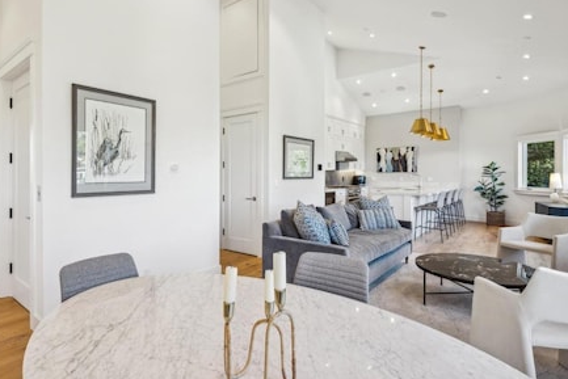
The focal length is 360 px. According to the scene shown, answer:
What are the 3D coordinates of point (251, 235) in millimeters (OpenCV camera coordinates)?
(-524, 685, 5441)

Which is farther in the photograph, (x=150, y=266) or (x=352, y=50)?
(x=352, y=50)

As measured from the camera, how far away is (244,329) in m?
1.35

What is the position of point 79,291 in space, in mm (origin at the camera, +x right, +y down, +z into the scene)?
(-1072, 530, 1804)

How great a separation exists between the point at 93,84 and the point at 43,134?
61cm

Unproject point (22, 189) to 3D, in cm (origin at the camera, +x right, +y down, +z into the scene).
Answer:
(-261, 0, 335)

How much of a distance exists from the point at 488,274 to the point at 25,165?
175 inches

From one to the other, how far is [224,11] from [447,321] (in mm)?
5202

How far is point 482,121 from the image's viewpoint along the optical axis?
9760 mm

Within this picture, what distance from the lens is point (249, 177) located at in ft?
17.7

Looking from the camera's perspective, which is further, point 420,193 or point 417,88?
point 417,88

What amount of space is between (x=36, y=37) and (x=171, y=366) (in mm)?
2934

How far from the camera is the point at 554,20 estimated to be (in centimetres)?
497

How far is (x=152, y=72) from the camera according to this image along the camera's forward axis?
135 inches

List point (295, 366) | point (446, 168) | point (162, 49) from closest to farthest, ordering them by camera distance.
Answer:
point (295, 366)
point (162, 49)
point (446, 168)

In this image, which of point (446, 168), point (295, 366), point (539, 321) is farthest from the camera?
point (446, 168)

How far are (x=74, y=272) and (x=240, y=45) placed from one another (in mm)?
4460

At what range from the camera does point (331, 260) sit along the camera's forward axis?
6.61 feet

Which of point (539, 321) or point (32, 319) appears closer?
point (539, 321)

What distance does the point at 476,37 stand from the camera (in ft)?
19.0

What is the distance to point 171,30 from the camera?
3.59 metres

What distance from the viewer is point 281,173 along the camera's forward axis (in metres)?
5.42

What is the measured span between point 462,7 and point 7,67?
552 centimetres
